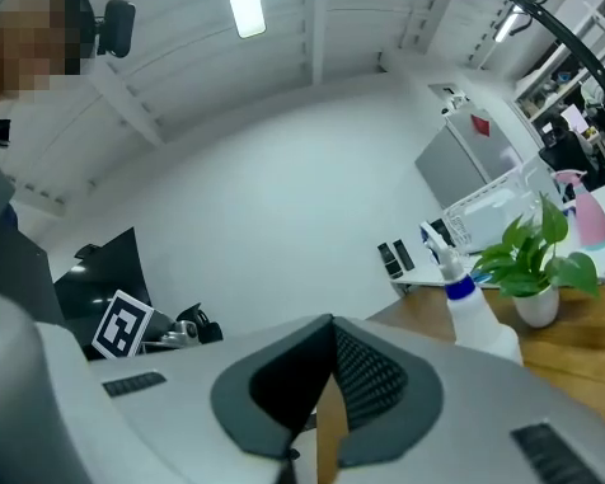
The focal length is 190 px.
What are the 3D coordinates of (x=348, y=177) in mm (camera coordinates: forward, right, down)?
(1386, 352, -498)

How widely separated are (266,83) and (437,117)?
175.1 centimetres

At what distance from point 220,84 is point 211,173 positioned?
89.9cm

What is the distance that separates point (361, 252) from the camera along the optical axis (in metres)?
1.289

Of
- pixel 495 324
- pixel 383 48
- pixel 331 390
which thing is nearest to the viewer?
pixel 495 324

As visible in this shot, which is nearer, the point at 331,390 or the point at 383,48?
the point at 331,390

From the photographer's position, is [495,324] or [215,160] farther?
[215,160]

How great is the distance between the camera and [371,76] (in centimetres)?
159.3

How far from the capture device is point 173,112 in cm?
147.8

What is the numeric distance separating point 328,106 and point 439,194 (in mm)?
1285

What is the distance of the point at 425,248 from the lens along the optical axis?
49.73 inches

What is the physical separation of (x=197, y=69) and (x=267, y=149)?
3.252ft

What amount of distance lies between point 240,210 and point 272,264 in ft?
1.537

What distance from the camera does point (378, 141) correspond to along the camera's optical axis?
1.429m

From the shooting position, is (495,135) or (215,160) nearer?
(495,135)

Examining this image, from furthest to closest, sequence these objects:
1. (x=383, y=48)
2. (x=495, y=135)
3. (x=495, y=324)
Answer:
(x=383, y=48) > (x=495, y=135) > (x=495, y=324)

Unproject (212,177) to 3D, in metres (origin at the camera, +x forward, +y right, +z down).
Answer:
(1.458, -0.739, -0.511)

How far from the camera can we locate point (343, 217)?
4.383 feet

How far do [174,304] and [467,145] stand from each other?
7.427 feet

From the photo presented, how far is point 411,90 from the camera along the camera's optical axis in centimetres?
145.9

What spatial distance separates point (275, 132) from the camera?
1.497m

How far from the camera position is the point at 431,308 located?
1.893 feet

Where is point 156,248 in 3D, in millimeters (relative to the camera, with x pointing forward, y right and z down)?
(1398, -1178, 73)
